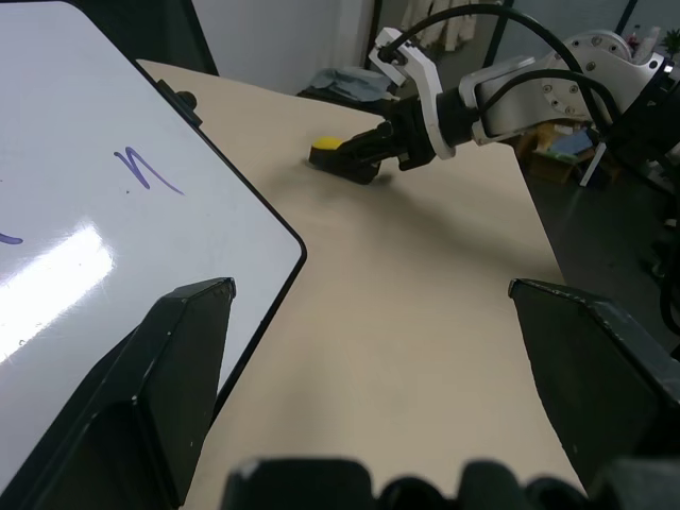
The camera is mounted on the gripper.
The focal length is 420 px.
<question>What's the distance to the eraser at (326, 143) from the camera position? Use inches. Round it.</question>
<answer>16in.</answer>
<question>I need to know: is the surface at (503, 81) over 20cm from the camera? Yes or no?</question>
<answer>Yes.</answer>
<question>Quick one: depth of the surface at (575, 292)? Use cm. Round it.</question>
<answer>8cm.</answer>
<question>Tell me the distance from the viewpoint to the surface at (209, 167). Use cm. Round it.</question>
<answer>24cm.</answer>
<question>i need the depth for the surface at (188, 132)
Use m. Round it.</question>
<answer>0.24m.</answer>
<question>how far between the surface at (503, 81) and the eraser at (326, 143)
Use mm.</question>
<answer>172mm.</answer>
